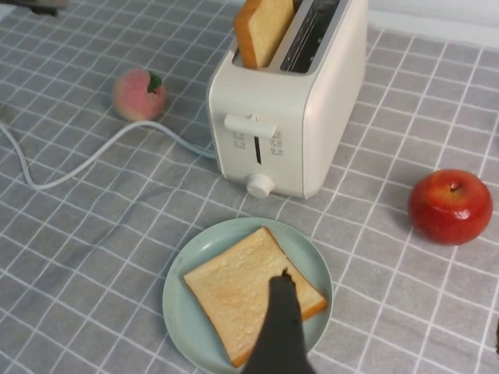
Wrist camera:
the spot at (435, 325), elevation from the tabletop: 0 millimeters.
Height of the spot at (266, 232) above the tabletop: 28 millimeters.
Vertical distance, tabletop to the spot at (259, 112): 152 millimeters.
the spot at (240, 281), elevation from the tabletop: 25 millimeters.
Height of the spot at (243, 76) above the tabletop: 166 millimeters.
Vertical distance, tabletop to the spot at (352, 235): 0 millimeters.
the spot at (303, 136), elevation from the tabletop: 133 millimeters.
